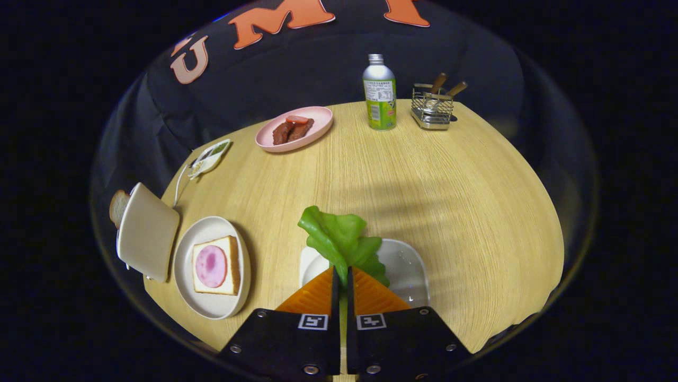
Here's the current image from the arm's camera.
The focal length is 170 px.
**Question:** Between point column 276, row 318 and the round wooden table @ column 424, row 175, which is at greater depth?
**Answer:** The round wooden table @ column 424, row 175 is further.

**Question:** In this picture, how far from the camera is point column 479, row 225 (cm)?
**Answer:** Somewhere near 18.3 cm.

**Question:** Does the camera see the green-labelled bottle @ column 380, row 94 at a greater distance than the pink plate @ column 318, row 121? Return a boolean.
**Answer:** False

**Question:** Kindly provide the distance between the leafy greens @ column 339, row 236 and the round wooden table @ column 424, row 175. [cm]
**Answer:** The distance is about 17.5 cm.

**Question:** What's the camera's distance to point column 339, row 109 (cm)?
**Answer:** Its depth is about 45.0 cm.

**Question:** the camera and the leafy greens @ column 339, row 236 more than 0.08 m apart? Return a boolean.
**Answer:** True

